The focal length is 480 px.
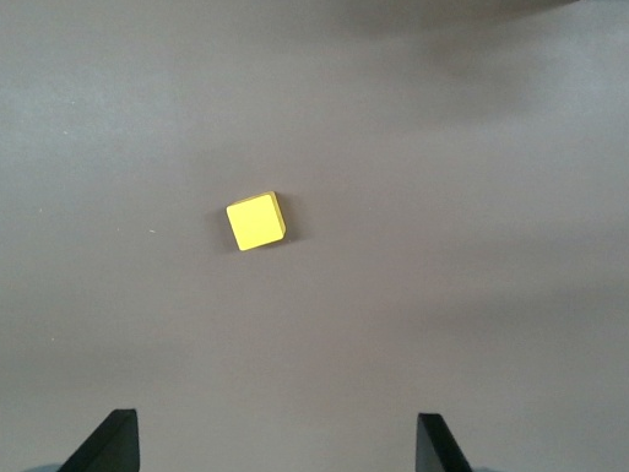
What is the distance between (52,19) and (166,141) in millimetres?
172

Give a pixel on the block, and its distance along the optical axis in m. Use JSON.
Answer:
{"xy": [255, 221], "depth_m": 0.498}

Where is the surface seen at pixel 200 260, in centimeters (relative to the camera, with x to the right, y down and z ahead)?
(-13.4, 2.9, 55.6)

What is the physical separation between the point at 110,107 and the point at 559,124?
1.630 feet

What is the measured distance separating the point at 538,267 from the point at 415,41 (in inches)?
11.62

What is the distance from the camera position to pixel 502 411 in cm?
58.9

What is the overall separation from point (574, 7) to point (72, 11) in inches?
20.96

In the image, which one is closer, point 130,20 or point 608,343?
point 130,20

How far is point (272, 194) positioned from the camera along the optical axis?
523mm

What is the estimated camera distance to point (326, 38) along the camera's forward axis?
51.3 centimetres

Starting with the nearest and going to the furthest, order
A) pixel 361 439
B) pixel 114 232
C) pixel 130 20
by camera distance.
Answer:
pixel 130 20 < pixel 114 232 < pixel 361 439

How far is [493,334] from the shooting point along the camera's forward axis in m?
0.571

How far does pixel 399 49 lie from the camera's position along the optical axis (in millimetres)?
515

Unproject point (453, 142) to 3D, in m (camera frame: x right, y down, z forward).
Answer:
(0.154, -0.103, 0.532)

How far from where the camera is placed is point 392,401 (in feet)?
1.927

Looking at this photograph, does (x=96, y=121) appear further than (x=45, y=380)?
No

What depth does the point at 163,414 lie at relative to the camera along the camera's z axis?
1.940 ft

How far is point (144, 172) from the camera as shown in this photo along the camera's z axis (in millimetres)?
538
